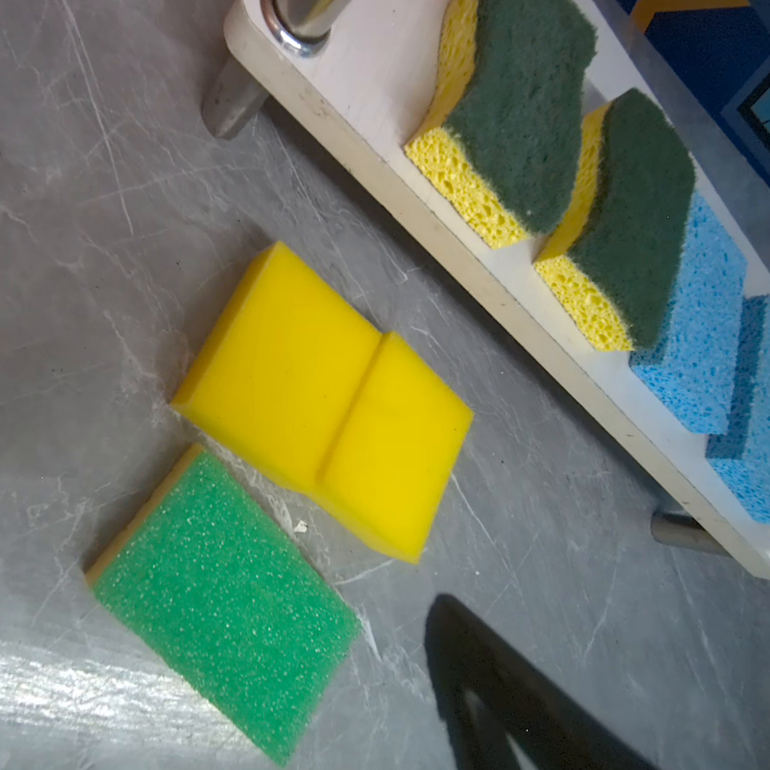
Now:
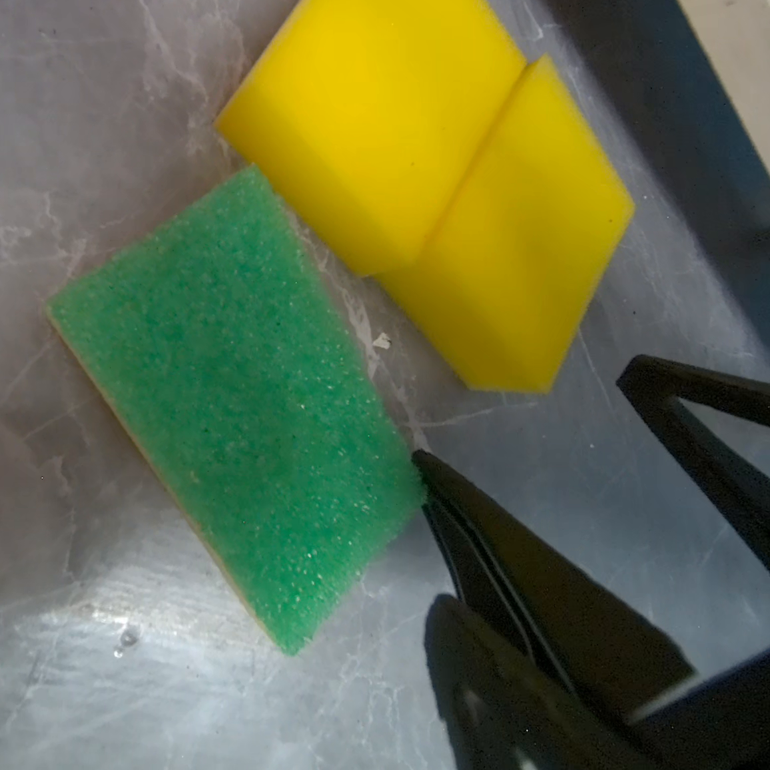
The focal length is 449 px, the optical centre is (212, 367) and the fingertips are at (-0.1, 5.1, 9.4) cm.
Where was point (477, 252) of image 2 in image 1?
[357, 476]
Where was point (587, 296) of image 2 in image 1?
[442, 486]
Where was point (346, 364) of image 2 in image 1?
[287, 558]
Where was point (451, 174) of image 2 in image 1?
[333, 425]
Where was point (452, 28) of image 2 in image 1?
[326, 329]
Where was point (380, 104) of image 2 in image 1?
[279, 393]
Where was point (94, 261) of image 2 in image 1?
[91, 517]
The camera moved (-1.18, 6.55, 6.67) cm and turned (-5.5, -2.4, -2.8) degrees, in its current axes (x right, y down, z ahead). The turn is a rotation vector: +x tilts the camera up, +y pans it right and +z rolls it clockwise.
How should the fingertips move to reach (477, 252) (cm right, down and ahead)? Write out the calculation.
Match in image 1: (357, 476)
Lens distortion: small, but non-square pixels can throw off triangulation
Depth by eye ≈ 14.5 cm
Right of the camera ≈ 8.6 cm
Down from the camera ≈ -3.5 cm
Offset = (right, down, depth) - fingertips = (8.6, -3.5, 14.5) - (-0.1, 5.1, 9.4) = (8.7, -8.6, 5.1) cm
Between the fingers? no
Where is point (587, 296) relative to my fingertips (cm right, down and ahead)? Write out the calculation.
Match in image 1: (442, 486)
Lens distortion: small, but non-square pixels can throw off triangulation
Depth by eye ≈ 16.5 cm
Right of the camera = (x - centre x) * depth / focal length = (587 - 212) * 16.5 / 449 = 13.8 cm
Down from the camera = (y - centre y) * depth / focal length = (296 - 367) * 16.5 / 449 = -2.6 cm
Offset = (right, down, depth) - fingertips = (13.8, -2.6, 16.5) - (-0.1, 5.1, 9.4) = (13.9, -7.7, 7.1) cm
Between the fingers? no
